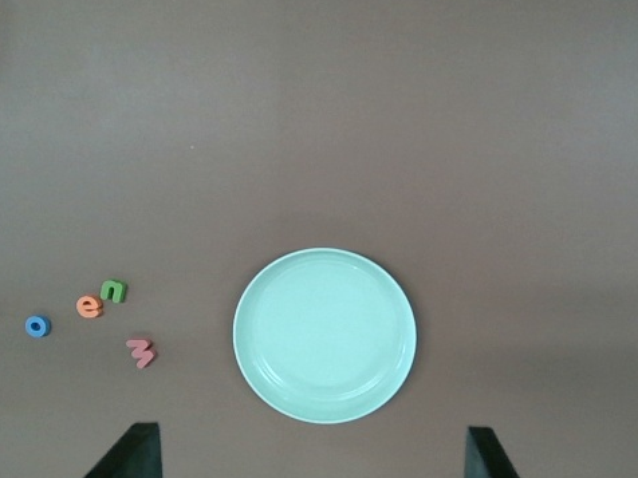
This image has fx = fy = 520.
Query: What distance separates point 31,466 from the camera?
Result: approx. 0.648 m
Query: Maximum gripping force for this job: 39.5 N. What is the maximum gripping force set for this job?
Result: The maximum gripping force is 39.5 N.
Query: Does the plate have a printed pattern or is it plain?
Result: Plain, with no printed pattern
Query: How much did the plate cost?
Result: I can't tell the plate's price from the photo.
Query: Does the empty green plate at 326,335 lie beyond 1 m of the camera?
Result: no
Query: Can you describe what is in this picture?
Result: A round turquoise plate sits on a plain grey-brown surface, with four small colourful letter shapes to its left and two dark gripper fingers at the bottom edge.
